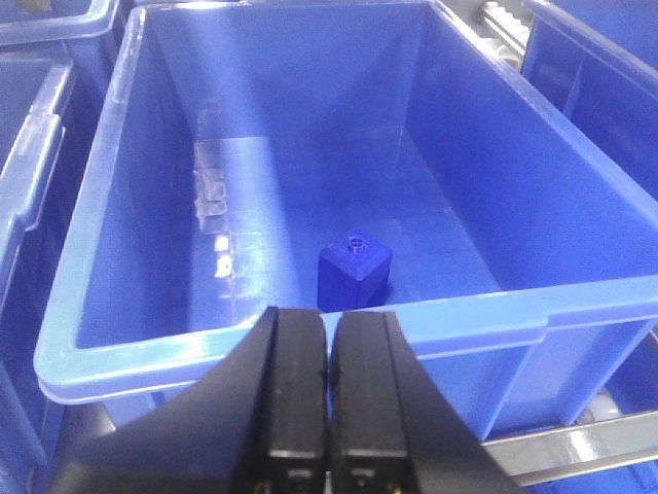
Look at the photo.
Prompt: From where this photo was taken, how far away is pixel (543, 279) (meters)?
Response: It's 0.417m away.

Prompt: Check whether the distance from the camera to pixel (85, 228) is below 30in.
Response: yes

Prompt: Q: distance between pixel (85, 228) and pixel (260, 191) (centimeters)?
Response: Somewhere around 30.9cm.

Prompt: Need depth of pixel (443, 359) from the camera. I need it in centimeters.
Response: Close to 27.2cm.

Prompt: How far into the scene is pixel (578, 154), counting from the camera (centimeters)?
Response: The depth is 36.8cm.

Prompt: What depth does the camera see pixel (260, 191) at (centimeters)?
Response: 58.8cm from the camera.

